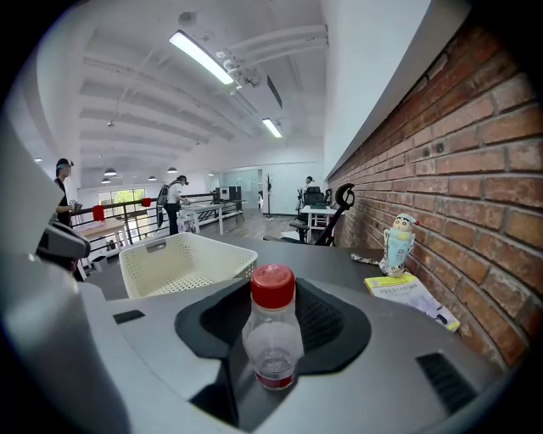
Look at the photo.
Find the depth of the red cap @ [274, 286].
9 cm.
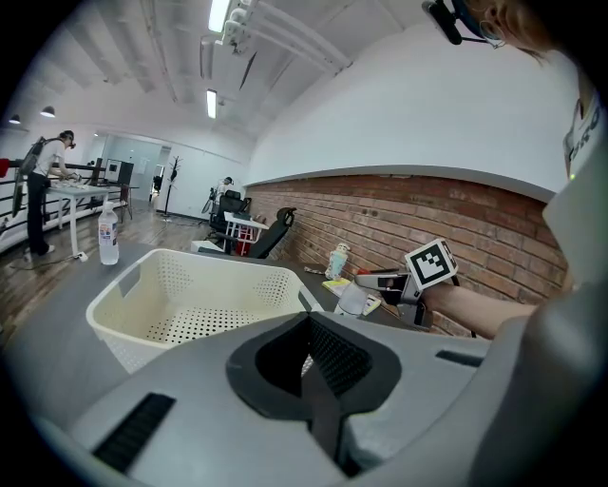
Find the depth of the surface at [222, 242].
269 cm.
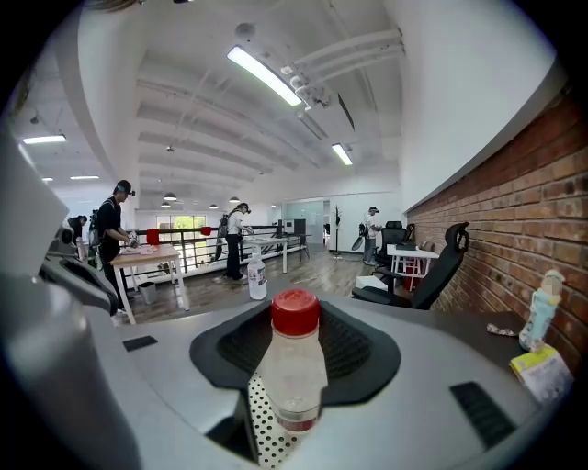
Find the depth of the red cap @ [296, 317].
8 cm.
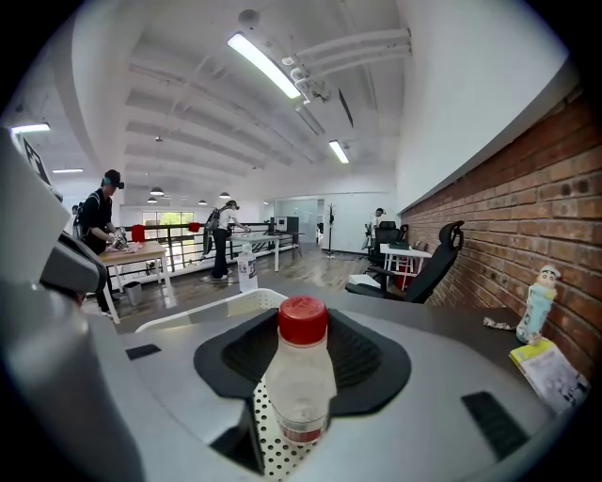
Find the depth of the surface at [269, 304].
29 cm.
